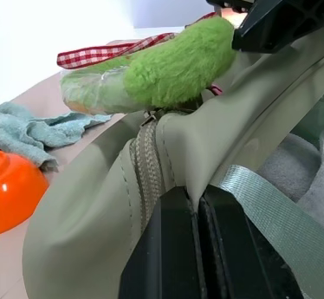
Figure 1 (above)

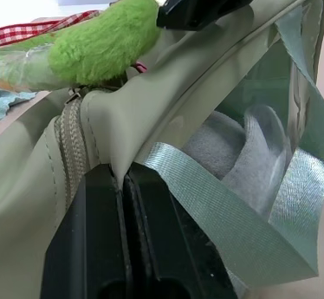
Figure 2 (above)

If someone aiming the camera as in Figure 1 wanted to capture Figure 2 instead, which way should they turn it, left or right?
right

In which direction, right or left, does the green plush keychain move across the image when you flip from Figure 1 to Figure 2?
left

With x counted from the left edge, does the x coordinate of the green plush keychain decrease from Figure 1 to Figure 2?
yes

